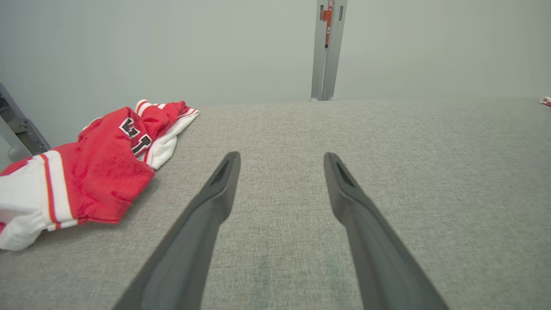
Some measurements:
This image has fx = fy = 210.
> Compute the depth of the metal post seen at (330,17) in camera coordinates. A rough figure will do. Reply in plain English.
Relative to the camera, the metal post seen at (330,17) sits at a depth of 57 cm.
